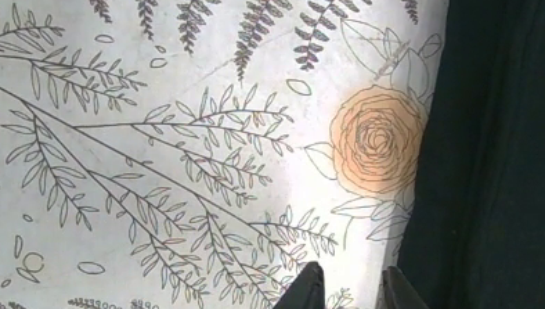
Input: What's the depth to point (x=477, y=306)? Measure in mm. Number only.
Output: 203
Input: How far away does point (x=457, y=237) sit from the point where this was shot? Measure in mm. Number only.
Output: 201
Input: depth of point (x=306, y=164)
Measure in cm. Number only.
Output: 20.9
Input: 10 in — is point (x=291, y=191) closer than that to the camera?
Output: yes
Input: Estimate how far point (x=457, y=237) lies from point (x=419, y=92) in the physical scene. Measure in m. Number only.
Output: 0.055
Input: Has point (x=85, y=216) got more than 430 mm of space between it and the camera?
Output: no
